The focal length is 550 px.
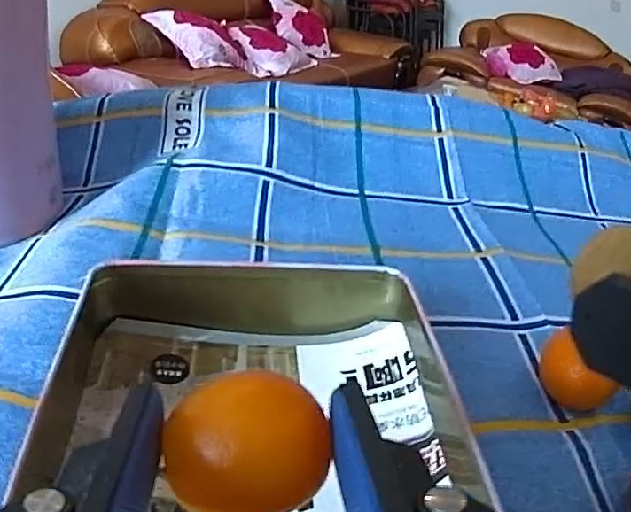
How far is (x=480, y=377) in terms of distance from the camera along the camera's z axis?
0.26 m

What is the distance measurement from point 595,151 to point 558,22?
3669 millimetres

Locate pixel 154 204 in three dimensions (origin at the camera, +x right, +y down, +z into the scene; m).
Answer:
(-0.113, -0.037, 0.368)

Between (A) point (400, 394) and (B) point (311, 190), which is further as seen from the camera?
(B) point (311, 190)

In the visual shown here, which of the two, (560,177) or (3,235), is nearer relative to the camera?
(3,235)

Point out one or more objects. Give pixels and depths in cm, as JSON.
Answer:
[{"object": "tin", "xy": [75, 338], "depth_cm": 20.2}, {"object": "orange", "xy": [245, 446], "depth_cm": 10.3}]

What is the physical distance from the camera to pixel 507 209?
443mm

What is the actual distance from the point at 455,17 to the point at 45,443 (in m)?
4.48

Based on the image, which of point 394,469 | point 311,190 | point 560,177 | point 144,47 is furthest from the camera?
point 144,47

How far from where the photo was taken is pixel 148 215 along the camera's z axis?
0.36 meters

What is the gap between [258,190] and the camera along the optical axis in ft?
1.31

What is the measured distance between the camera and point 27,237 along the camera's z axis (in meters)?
0.34

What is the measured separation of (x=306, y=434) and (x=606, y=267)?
0.07 metres

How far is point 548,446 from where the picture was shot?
0.23 metres

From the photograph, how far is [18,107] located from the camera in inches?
11.95

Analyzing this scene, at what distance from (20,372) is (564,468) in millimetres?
256

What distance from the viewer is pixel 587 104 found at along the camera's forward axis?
2.92 meters

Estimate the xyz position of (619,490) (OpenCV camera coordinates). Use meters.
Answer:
(0.142, 0.104, 0.202)
